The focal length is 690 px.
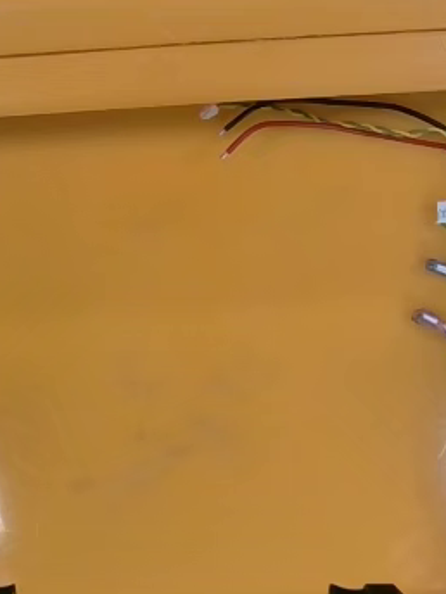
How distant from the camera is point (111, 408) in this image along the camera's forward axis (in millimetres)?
281

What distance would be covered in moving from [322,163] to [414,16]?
0.268ft

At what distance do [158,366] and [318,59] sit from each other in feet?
0.471

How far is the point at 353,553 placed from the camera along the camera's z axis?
0.313 m

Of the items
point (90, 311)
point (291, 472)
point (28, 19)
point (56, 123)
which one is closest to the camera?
point (28, 19)

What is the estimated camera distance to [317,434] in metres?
0.290

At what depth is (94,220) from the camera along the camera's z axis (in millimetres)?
253

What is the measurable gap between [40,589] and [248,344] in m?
0.154

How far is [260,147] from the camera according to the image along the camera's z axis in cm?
24.8

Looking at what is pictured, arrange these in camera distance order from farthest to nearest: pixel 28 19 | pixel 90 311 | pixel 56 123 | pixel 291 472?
pixel 291 472 > pixel 90 311 > pixel 56 123 > pixel 28 19

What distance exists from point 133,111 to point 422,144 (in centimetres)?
10.5

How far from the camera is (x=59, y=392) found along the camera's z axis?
278mm

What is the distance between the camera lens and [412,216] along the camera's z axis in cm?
26.0

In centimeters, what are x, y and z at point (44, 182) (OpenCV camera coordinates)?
(-6.6, -4.3, 24.7)

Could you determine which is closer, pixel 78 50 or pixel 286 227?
pixel 78 50

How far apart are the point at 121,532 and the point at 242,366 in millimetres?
96

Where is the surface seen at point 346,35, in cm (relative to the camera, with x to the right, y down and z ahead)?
(3.1, -6.7, 17.4)

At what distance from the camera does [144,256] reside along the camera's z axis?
0.851 feet

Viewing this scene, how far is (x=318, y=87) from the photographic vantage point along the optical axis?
0.178m

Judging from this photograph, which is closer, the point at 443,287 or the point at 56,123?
the point at 56,123

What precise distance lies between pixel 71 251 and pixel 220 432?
3.85 inches

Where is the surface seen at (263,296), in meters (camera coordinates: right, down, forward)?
(0.015, -0.001, 0.268)

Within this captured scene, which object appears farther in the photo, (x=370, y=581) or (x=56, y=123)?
(x=370, y=581)
